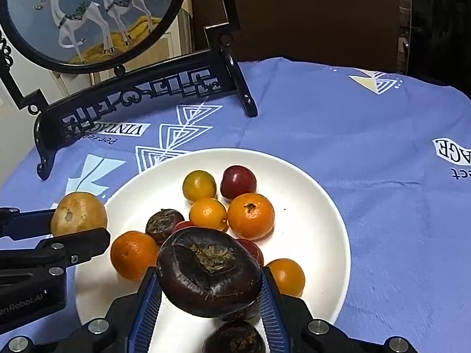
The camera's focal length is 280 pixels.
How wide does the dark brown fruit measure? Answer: It's about 43 mm across.
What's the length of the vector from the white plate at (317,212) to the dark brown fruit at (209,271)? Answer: Straight line: 178 mm.
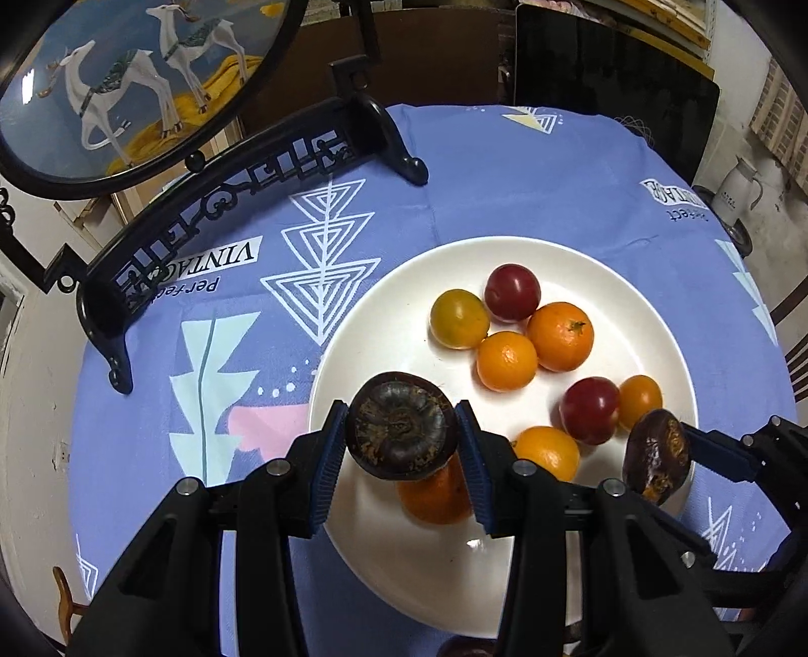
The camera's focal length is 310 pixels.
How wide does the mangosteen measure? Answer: It's about 40 mm across.
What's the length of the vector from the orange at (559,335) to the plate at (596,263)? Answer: Straight line: 79 mm.
